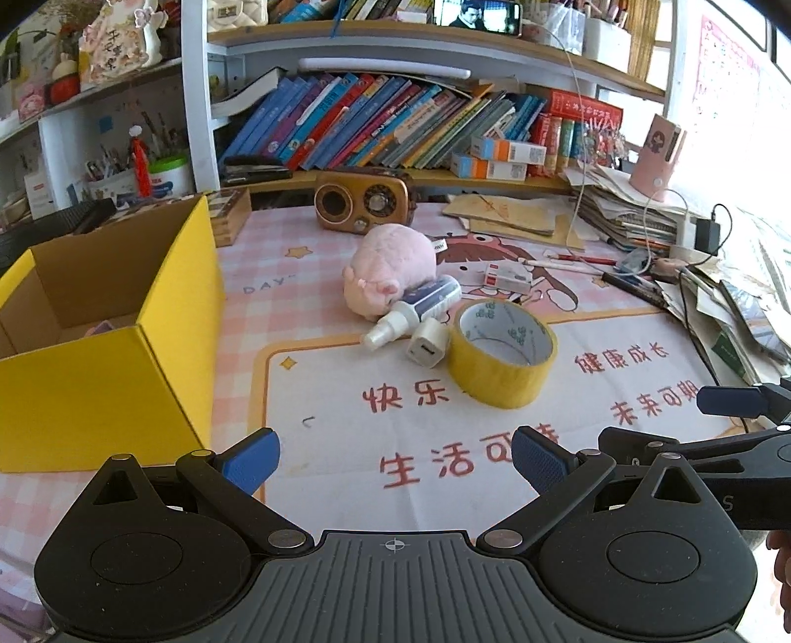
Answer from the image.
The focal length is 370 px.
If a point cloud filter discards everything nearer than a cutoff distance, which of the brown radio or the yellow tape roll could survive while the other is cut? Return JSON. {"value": "the brown radio"}
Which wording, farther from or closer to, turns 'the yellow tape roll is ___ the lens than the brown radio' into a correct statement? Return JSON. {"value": "closer to"}
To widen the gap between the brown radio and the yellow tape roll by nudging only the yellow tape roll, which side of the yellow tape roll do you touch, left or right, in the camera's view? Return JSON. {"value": "left"}
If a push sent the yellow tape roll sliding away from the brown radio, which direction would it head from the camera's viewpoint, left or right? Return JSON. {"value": "right"}
